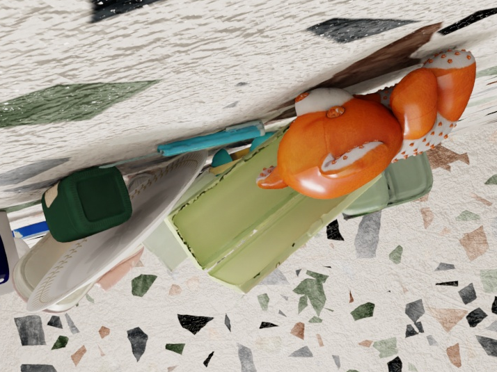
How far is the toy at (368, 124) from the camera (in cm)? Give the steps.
Endpoints: (259, 174), (462, 115)
True size ≈ 17.9 cm
Apparent size = √((462 - 259)² + (174 - 115)²) = 211 px
Focal length ≈ 640 px
Distance = focal length · true size / apparent size = 640 · 17.9 / 211 = 54.3 cm
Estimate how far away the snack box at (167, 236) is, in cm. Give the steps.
Endpoints: (215, 176), (152, 253)
True size ≈ 11.8 cm
Apparent size = √((215 - 152)² + (253 - 176)²) = 99 px
Distance = focal length · true size / apparent size = 640 · 11.8 / 99 = 76.3 cm
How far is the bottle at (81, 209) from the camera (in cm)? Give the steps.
Endpoints: (44, 216), (127, 188)
True size ≈ 9.0 cm
Apparent size = √((127 - 44)² + (216 - 188)²) = 88 px
Distance = focal length · true size / apparent size = 640 · 9.0 / 88 = 65.5 cm
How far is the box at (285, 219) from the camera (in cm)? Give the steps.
Endpoints: (241, 291), (374, 178)
True size ≈ 17.1 cm
Apparent size = √((374 - 241)² + (291 - 178)²) = 175 px
Distance = focal length · true size / apparent size = 640 · 17.1 / 175 = 62.5 cm
